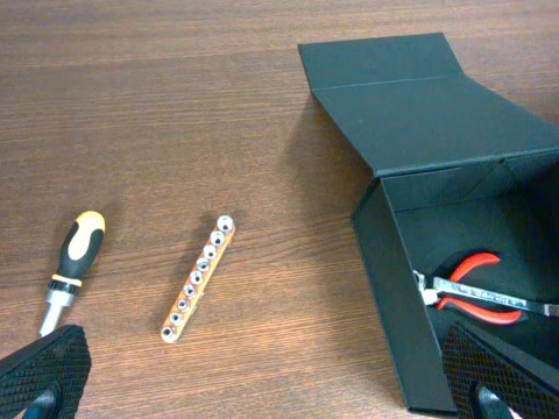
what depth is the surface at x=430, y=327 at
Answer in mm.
267 mm
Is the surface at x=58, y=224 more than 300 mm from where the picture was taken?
yep
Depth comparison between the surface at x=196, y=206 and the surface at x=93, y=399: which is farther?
the surface at x=196, y=206
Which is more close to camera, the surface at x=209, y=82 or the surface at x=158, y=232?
the surface at x=158, y=232
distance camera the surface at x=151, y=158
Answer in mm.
395 mm
